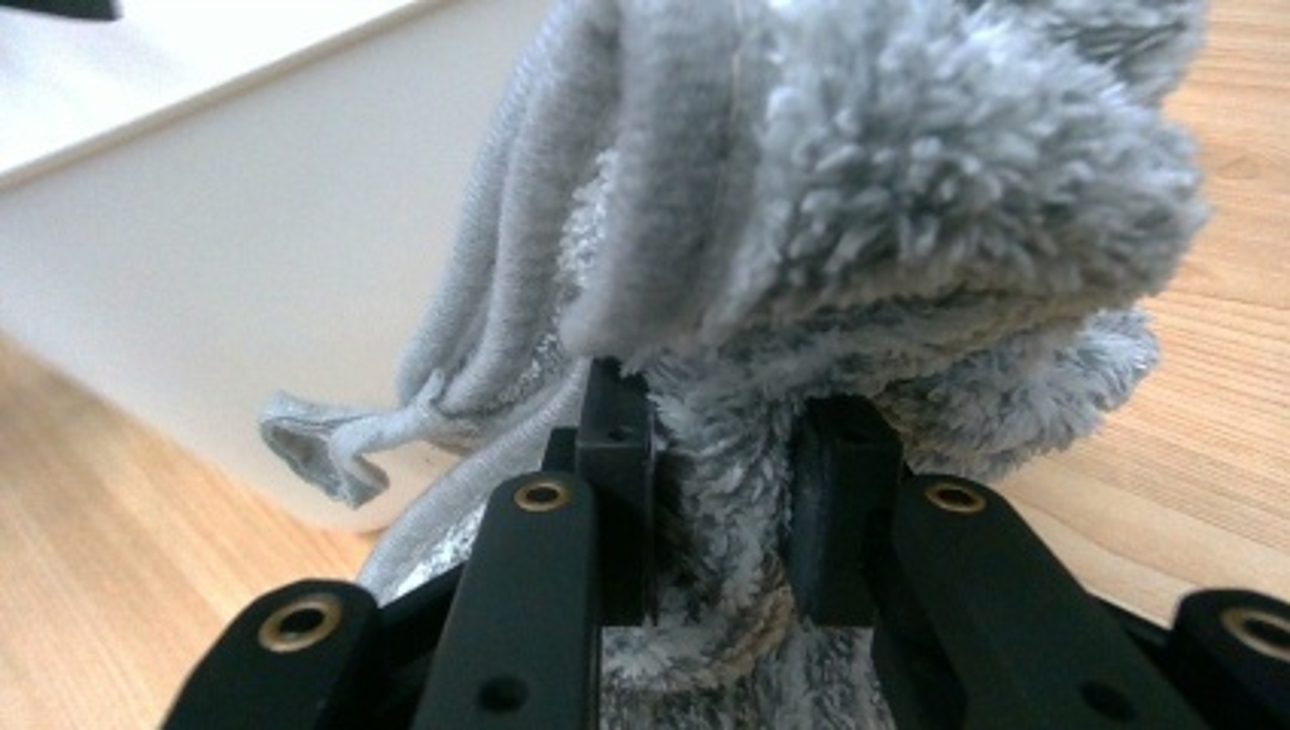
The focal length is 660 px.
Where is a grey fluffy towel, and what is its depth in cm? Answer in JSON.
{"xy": [816, 196], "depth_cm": 6.9}
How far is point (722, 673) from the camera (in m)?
0.09
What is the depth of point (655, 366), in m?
0.09
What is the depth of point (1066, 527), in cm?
17.7
